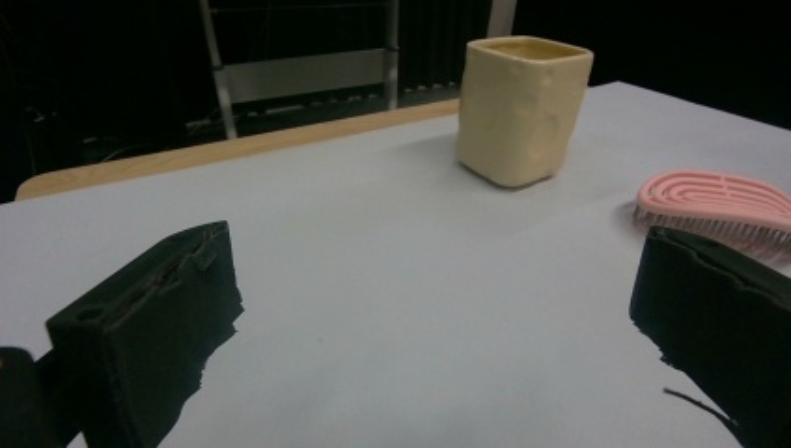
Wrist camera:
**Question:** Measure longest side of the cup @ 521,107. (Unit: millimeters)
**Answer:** It comes to about 142 mm.

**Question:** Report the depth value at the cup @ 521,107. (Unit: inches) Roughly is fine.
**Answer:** Estimated at 12 in.

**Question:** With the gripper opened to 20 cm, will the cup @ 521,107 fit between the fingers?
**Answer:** yes

